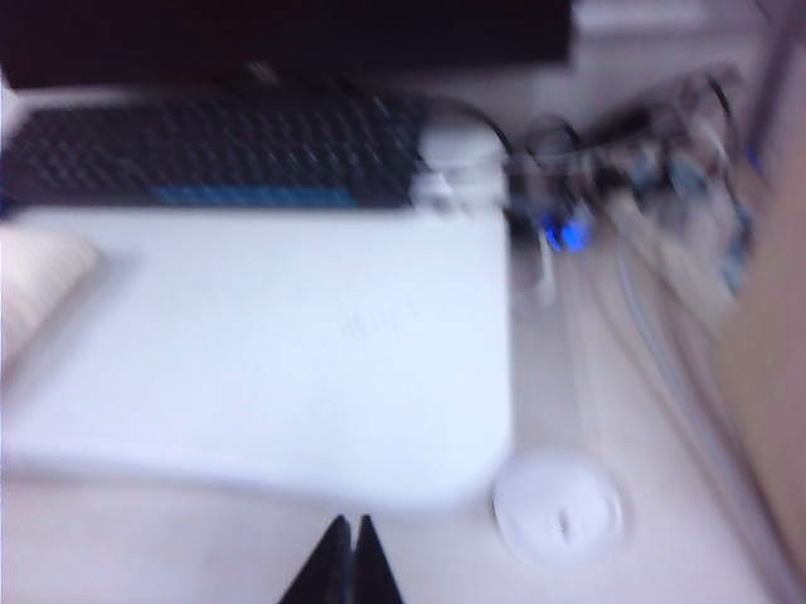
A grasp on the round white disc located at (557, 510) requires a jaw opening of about 0.072m.
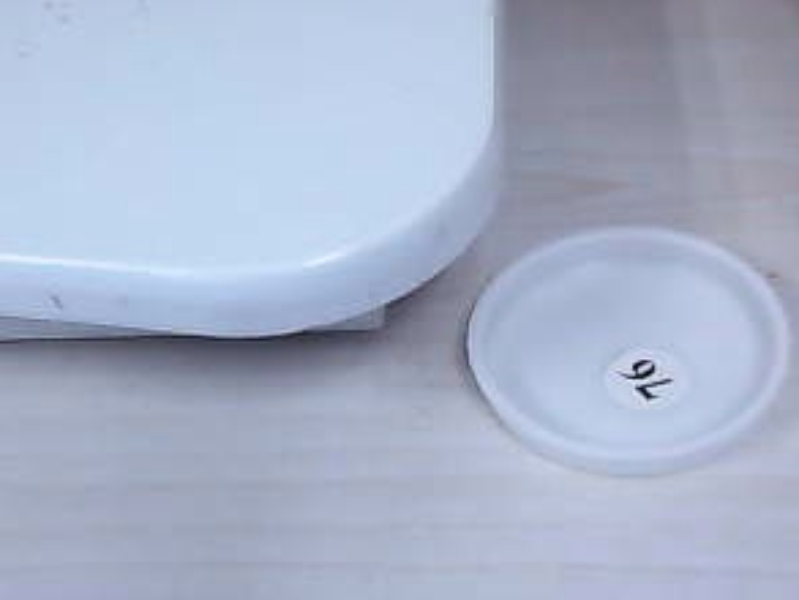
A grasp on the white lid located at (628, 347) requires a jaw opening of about 0.070m.
